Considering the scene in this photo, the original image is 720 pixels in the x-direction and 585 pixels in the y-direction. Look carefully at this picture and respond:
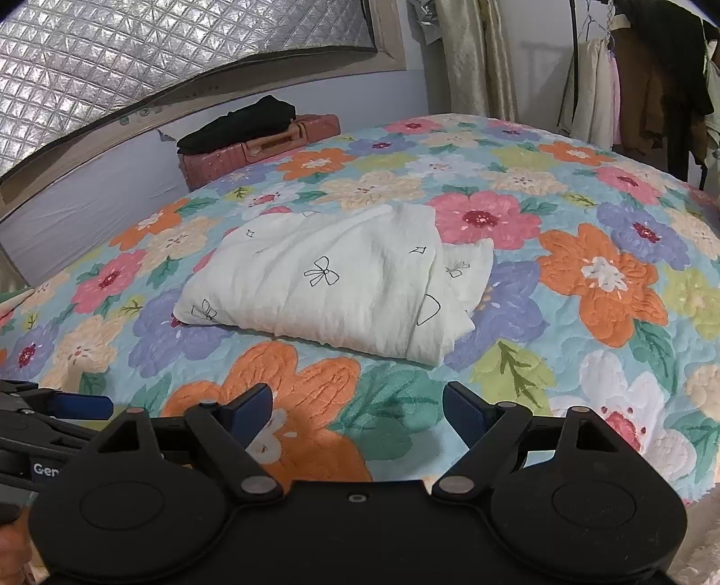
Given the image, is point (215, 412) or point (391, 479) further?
point (391, 479)

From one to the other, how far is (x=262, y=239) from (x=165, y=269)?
0.675ft

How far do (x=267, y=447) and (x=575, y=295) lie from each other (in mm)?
292

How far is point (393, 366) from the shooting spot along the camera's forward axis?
9.66 inches

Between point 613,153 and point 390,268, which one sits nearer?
point 390,268

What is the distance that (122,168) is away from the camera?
2.546 feet

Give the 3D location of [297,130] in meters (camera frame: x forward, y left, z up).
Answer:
(0.804, 0.158, 0.490)

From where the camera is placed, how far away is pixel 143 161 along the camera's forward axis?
0.811m

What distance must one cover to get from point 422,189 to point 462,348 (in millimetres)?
313

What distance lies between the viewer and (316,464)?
0.659 ft

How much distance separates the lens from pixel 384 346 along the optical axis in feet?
0.770

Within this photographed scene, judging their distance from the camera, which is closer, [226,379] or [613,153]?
[226,379]

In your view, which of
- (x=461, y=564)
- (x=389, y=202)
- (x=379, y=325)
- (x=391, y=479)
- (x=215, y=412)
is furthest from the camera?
(x=389, y=202)

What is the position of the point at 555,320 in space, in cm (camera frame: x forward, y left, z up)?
(25.0, -17.0, -0.7)

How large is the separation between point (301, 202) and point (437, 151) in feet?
1.091

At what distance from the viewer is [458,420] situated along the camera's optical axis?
12.2 cm

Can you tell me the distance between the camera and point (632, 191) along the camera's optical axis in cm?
40.5

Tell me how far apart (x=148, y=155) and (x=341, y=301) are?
974 millimetres

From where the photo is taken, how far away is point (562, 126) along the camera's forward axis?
99.7 cm

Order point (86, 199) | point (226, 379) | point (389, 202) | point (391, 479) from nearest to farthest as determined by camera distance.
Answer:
point (391, 479), point (226, 379), point (389, 202), point (86, 199)

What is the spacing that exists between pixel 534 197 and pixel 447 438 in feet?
1.272

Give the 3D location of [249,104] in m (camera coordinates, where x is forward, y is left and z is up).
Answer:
(0.924, 0.352, 0.691)

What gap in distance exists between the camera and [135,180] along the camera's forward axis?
82.2 cm
